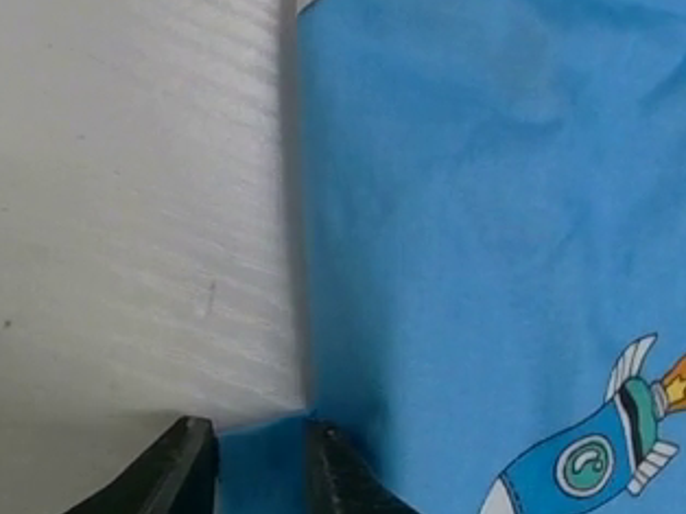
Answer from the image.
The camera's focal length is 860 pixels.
How far is the spot at pixel (112, 33) from where the picture was taken?
1: 3.3in
2: 5.4in
2

Could you tell me how far apart the spot at pixel (632, 224) and the spot at pixel (164, 335) really are?
1: 1.8in
2: 6.5in
3: 3.4in
3

Distance of the spot at pixel (132, 418) from camera < 2in?
1: Yes
2: No
2

The spot at pixel (164, 335) closer than 14in to the lens?
1: Yes
2: No
1

Is the spot at pixel (110, 130) or is the spot at pixel (632, 224) the farther one from the camera?
1: the spot at pixel (110, 130)
2: the spot at pixel (632, 224)
2

Does the spot at pixel (112, 62) fall at a range of less than 8in from the camera?
1: Yes
2: No
1

Tell me the distance between the spot at pixel (112, 62) and the spot at pixel (132, 418).
1: 2.3in
2: 1.1in
1

How far is the spot at pixel (112, 33) to the spot at pixel (110, 130)?
0.6in

